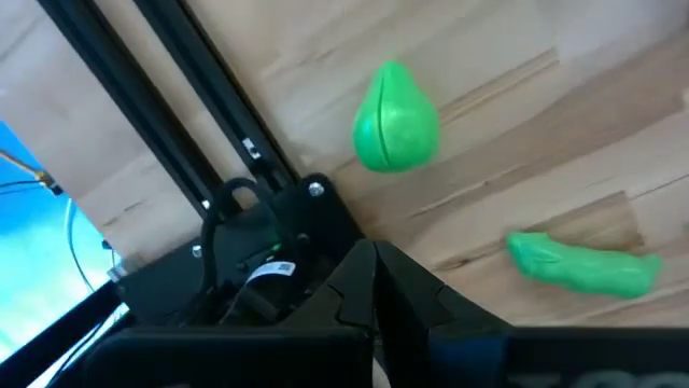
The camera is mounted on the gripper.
[request] How far does the surface at (131, 111) lie from the point of view of this shot? A rough figure will do.
[reply] The camera's distance to the surface at (131, 111) comes out to 23 cm.
[request] How far does the surface at (648, 276) lie from the point of view of this shot? A rough figure will do.
[reply] The camera's distance to the surface at (648, 276) comes out to 21 cm.
[request] How far does the surface at (557, 212) lie from the point of view of this shot? A rough figure will do.
[reply] The camera's distance to the surface at (557, 212) comes out to 23 cm.
[request] How far does the surface at (346, 31) lie from the point of view of this shot? A rough figure will do.
[reply] The camera's distance to the surface at (346, 31) comes out to 21 cm.
